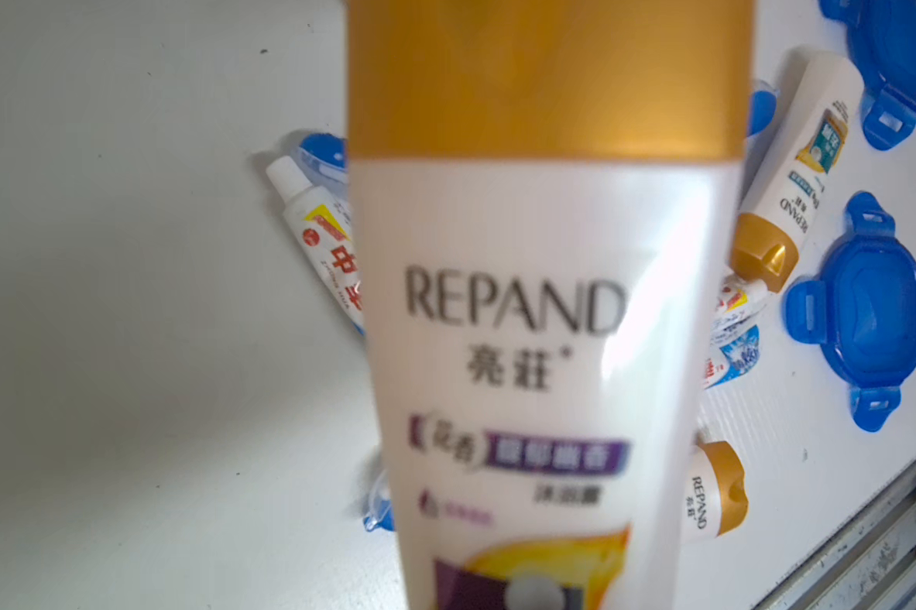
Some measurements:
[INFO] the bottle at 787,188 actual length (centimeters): 12
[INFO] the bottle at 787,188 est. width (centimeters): 3
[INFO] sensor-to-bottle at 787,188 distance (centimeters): 25
